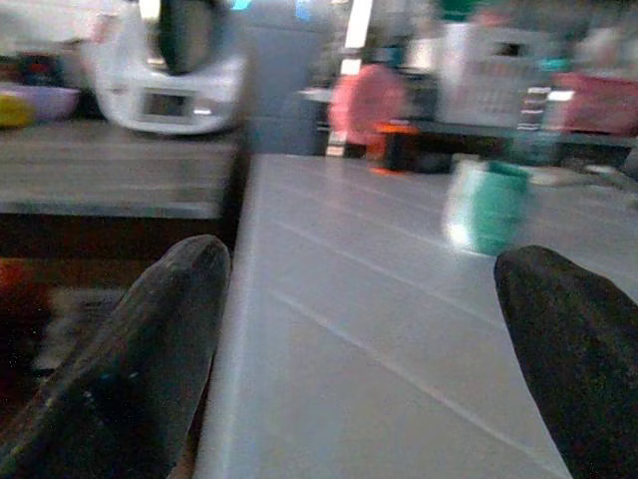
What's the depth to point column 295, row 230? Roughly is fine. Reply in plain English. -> It's 47 cm away.
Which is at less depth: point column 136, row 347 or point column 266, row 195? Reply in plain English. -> point column 136, row 347
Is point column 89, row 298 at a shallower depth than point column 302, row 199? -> No.
